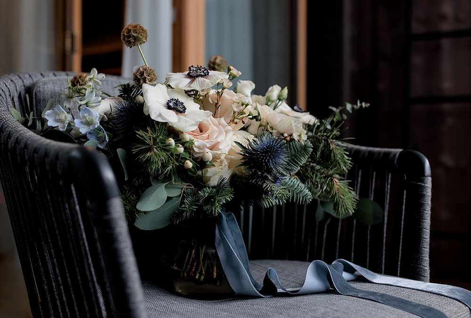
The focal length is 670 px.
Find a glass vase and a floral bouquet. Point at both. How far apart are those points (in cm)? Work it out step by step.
Glass vase: at (198, 264), depth ≈ 86.9 cm
Floral bouquet: at (204, 147), depth ≈ 84.1 cm
Gap in the image plane ≈ 15.0 cm
Depth gap = 86.9 - 84.1 = 2.8 cm
Straight-line distance = √(gap in the image plane² + depth gap²) = √(15.0² + 2.8²) = 15.3 cm
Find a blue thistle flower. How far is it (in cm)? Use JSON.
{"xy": [266, 156], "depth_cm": 84.0}
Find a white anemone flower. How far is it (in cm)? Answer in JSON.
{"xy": [173, 107], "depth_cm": 82.4}
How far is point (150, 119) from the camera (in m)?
0.837
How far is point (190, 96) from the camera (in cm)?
87.3
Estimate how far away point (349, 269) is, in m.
0.940
